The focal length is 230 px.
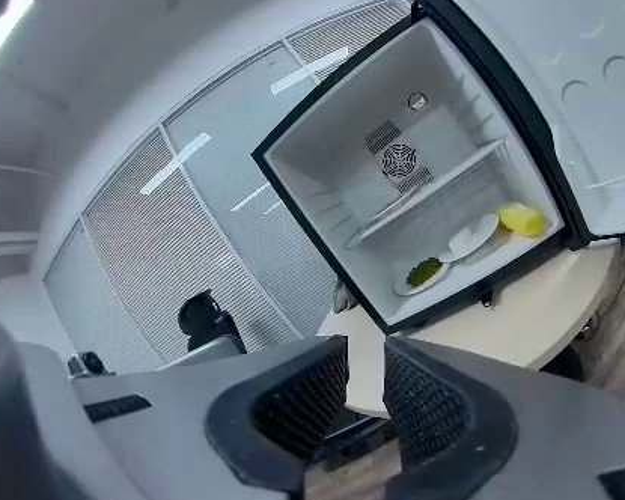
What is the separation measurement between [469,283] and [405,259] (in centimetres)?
23.0

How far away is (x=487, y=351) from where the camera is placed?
252 mm

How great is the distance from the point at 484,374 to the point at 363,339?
533 mm

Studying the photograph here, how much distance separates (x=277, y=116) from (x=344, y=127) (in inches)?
46.60

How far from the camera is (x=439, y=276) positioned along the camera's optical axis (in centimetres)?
40.4

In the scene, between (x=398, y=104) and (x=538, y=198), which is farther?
(x=398, y=104)

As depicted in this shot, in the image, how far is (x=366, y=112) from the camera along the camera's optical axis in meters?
0.45

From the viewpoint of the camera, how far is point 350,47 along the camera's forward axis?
1311mm

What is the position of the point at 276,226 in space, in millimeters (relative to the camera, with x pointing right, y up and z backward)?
(-232, 146, -1466)

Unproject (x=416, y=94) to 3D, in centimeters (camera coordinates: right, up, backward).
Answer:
(23.0, 36.8, -42.2)

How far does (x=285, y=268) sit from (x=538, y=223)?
1351 millimetres

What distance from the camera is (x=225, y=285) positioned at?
1558 mm

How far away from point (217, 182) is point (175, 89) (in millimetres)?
916

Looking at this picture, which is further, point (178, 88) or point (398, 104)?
point (178, 88)

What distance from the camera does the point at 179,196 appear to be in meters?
1.55

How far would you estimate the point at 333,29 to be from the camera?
130.5 cm

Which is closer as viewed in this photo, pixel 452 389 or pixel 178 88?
pixel 452 389

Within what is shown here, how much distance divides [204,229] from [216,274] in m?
0.31

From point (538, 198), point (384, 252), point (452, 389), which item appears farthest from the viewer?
point (384, 252)

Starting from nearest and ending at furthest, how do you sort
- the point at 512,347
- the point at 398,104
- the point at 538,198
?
1. the point at 512,347
2. the point at 538,198
3. the point at 398,104

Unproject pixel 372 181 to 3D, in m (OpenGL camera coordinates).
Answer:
(0.149, 0.174, -0.543)

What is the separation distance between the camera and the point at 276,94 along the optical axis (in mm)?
1416

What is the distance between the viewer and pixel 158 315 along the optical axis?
1.66m
